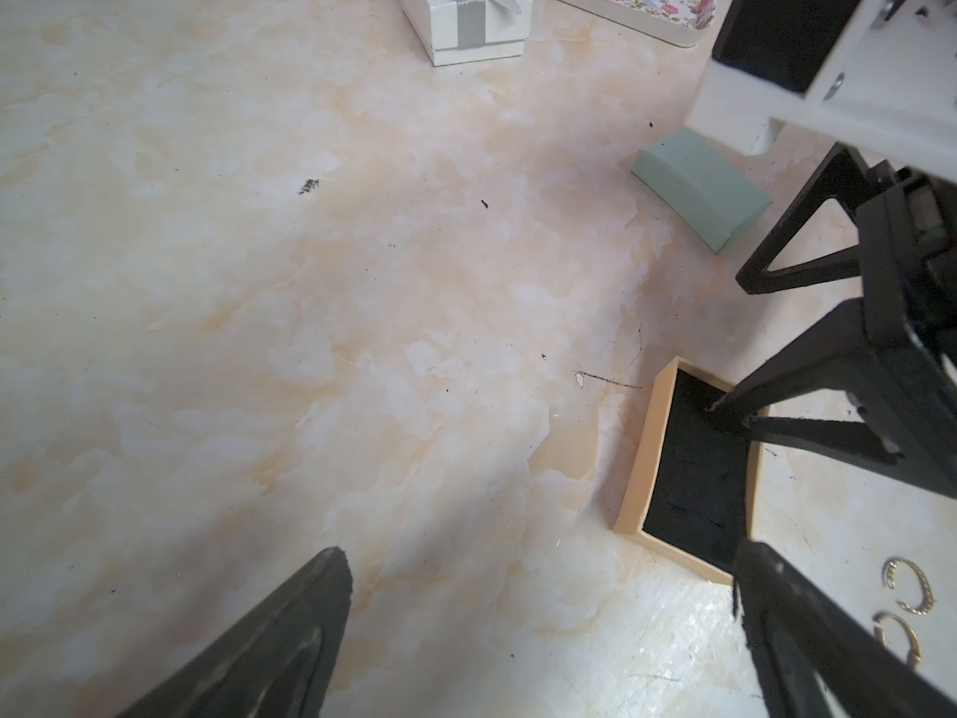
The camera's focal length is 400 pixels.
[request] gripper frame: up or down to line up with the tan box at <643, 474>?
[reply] Down.
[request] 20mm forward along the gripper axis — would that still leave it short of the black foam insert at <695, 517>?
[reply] Yep.
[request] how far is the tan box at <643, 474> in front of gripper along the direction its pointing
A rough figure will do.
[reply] Approximately 69mm.
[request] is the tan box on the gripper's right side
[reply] Yep.
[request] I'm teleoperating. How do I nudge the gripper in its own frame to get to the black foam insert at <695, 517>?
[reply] 63mm to the right, then 43mm down, then 51mm forward.
